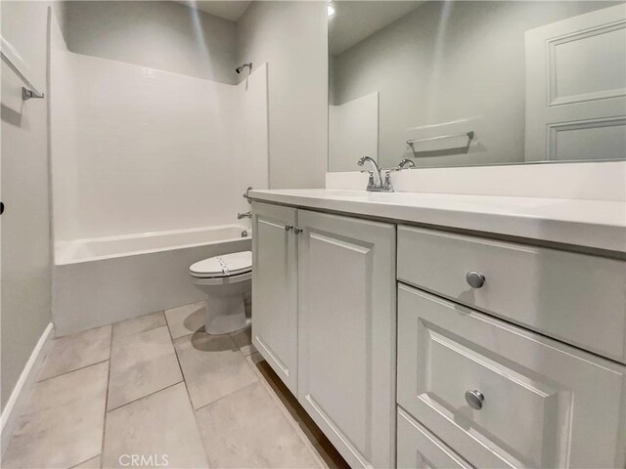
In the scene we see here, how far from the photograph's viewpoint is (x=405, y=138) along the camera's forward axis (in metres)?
1.37

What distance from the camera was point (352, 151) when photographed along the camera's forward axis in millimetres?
1677

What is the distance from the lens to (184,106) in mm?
2715

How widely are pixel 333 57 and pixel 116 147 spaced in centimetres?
196

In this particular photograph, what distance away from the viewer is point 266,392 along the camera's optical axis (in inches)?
51.1

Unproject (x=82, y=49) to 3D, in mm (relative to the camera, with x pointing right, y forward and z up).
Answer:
(-1834, 2238, 1476)

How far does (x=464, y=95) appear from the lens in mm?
1136

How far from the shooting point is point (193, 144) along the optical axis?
2791mm

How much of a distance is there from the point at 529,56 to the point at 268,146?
178 cm

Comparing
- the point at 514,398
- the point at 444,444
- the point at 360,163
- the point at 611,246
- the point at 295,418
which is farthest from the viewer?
the point at 360,163

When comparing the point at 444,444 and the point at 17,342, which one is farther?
the point at 17,342

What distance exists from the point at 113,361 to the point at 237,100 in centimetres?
255

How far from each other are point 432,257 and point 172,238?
2.63m

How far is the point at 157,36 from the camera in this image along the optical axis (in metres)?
2.51

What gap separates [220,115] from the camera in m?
2.92

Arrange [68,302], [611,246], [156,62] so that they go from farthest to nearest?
1. [156,62]
2. [68,302]
3. [611,246]

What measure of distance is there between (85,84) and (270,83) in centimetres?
150

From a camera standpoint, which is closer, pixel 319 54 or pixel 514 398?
pixel 514 398

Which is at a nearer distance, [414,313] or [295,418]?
[414,313]

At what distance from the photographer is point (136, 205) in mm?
2541

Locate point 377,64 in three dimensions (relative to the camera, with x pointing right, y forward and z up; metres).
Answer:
(0.35, 1.53, 0.93)

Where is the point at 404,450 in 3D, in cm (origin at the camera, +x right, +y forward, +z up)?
(22, 66, -51)

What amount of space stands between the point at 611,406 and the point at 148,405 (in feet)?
4.81
